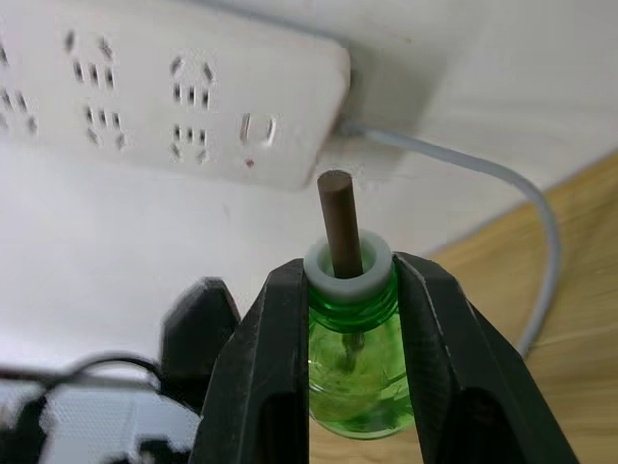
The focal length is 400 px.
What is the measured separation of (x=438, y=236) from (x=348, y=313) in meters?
0.294

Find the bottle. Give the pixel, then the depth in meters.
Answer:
[348,374], 0.097 meters

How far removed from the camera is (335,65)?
0.177 metres

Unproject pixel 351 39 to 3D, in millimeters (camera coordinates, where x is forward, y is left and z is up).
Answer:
(191, -21, 94)

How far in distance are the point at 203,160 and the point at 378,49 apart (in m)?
0.110

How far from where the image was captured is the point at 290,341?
68 mm

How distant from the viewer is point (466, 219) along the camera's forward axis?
334 mm

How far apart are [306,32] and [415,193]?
154 mm

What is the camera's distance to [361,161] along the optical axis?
0.269 m

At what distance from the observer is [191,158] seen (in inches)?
8.67

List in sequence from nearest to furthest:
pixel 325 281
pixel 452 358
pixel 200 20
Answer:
pixel 452 358, pixel 325 281, pixel 200 20

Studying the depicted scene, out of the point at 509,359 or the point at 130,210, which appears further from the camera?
the point at 130,210

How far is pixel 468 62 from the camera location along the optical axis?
201mm

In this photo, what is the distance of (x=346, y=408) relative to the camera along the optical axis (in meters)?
0.102

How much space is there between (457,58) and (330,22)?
0.068 meters

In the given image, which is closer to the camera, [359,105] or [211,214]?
[359,105]

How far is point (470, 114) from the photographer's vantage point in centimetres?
23.1

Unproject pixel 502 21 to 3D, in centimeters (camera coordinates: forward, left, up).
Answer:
(18.2, -9.1, 9.9)
